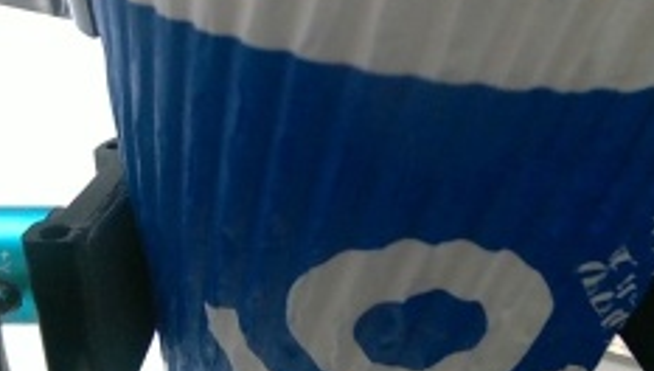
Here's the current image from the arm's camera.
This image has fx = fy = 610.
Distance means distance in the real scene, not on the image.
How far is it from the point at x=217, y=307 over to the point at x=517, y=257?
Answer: The point at x=217, y=307 and the point at x=517, y=257 are 3.5 cm apart.
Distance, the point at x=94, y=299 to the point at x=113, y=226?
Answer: The estimated distance from the point at x=113, y=226 to the point at x=94, y=299 is 0.9 cm.
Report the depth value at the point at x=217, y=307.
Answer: In camera coordinates, the point at x=217, y=307 has a depth of 6.8 cm.
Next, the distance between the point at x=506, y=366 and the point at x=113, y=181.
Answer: The point at x=113, y=181 lies at a distance from the point at x=506, y=366 of about 5.6 cm.
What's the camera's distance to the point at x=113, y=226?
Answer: In camera coordinates, the point at x=113, y=226 has a depth of 7.7 cm.
